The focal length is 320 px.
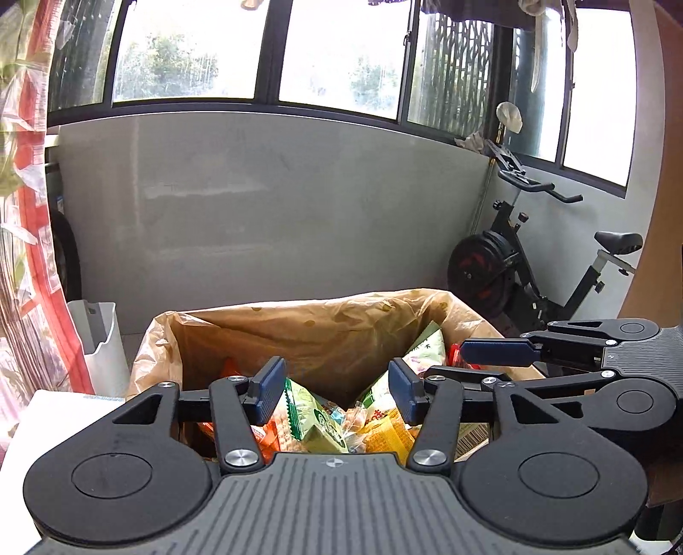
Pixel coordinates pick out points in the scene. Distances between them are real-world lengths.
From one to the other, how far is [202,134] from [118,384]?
963 mm

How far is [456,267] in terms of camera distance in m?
1.723

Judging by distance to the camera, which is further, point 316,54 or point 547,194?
point 547,194

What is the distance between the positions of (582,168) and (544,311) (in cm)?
88.6

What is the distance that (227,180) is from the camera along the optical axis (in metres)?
1.200

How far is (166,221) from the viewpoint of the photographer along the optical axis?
1.160m

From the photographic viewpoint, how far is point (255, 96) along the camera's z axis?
1.201m

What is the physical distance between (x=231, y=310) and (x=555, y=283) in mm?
1676

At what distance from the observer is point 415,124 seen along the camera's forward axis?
1.540 m

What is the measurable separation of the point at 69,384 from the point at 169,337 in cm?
54.3

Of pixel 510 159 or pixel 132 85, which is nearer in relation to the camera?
pixel 132 85

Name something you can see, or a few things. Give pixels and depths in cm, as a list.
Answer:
- exercise bike (488,273): 150.2 cm
- brown plastic bag (325,337): 31.7 cm
- white bin (103,346): 71.2 cm

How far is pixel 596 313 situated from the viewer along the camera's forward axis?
109.4 centimetres

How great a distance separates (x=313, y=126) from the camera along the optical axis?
124.4 cm

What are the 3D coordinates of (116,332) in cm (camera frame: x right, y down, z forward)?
(-70.8, 13.9, 85.3)

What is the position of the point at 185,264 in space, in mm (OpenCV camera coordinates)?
(-650, -111, 1277)

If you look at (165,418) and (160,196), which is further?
(160,196)

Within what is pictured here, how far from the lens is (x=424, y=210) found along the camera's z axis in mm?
1670
